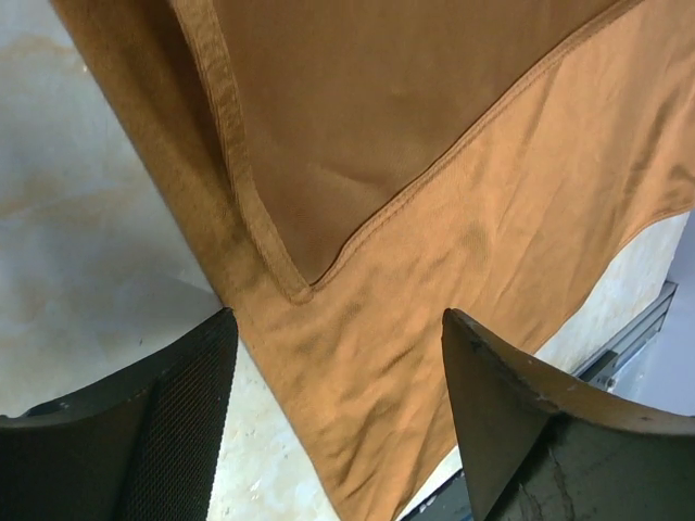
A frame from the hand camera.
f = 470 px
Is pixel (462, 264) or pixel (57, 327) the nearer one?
pixel (57, 327)

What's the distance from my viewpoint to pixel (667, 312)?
67.3 cm

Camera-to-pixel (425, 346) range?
24.5 cm

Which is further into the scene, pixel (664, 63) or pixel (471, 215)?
pixel (664, 63)

